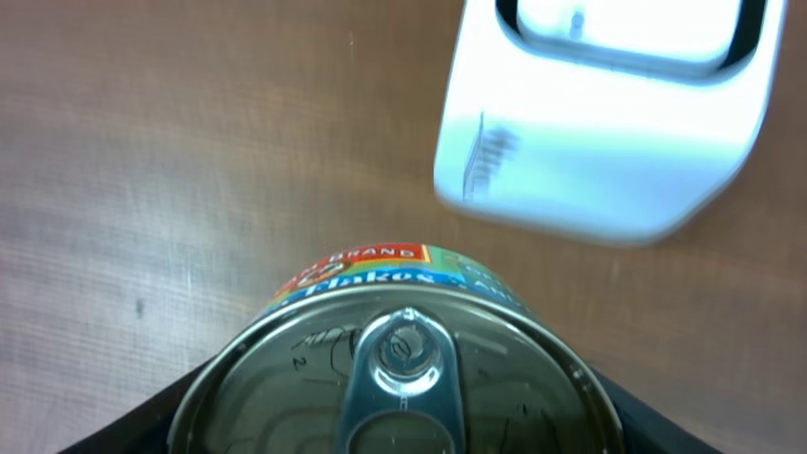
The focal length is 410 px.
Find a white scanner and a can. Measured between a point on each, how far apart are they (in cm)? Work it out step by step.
White scanner: pixel (609, 90), depth ≈ 11.6 cm
Can: pixel (396, 358), depth ≈ 6.7 cm
Offset across the image ≈ 8.5 cm
Depth offset = 11.6 - 6.7 = 4.9 cm
Total distance = sqrt(offset across the image^2 + depth offset^2) = sqrt(8.5^2 + 4.9^2) = 9.8 cm
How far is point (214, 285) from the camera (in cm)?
15.8
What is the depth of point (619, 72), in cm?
11.8
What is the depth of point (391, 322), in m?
0.066
